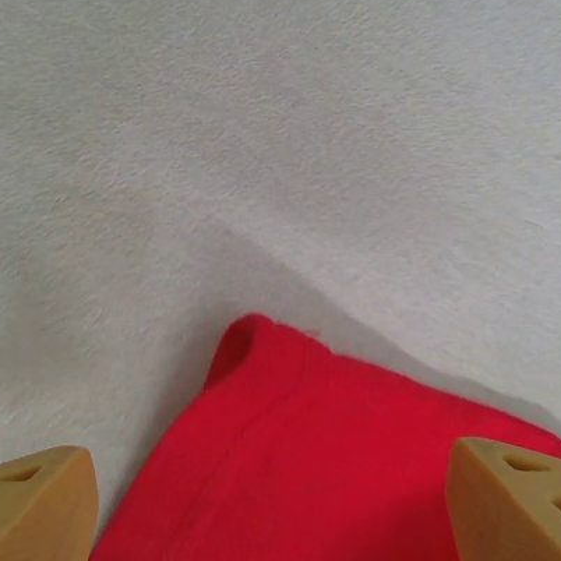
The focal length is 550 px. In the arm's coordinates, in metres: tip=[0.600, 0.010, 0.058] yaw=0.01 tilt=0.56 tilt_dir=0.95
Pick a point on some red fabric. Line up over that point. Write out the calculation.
Red fabric: pixel (290, 490)
Where the gripper would land: (224, 423)
Offset right in the picture ≈ 0.016 m
Offset up in the picture ≈ -0.017 m
Picture right, in the arm's axes = (cos(yaw), sin(yaw)) = (cos(0.01), sin(0.01)) = (1.000, 0.010)
Picture up, in the arm's axes = (-sin(yaw), cos(yaw)) = (-0.010, 1.000)
Move = offset right × picture right + offset up × picture up = 0.016 × (1.000, 0.010) + (-0.017) × (-0.010, 1.000) = (0.016, -0.017) m
Goal = tip + move = (0.600, 0.010) + (0.016, -0.017) = (0.616, -0.007) m
Length of the move = √(0.016² + (-0.017)²) = 0.023 m
Lined up before the move (within 0.02 m)? 0.023 ≥ 0.02, so no
